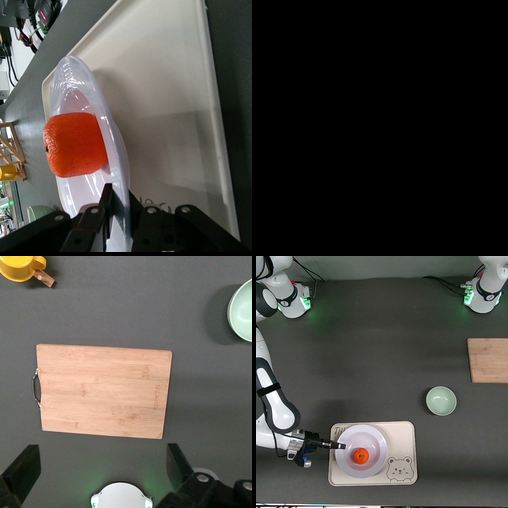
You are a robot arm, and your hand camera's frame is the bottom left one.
Prompt: How far is the cutting board at (103, 391) from where the picture was taken?
a) 867mm b) 557mm c) 1349mm
Response: b

Prompt: By how much, and which way, is the cutting board at (103, 391) off to the side of the gripper?
a) right: 26mm b) left: 26mm
Response: b

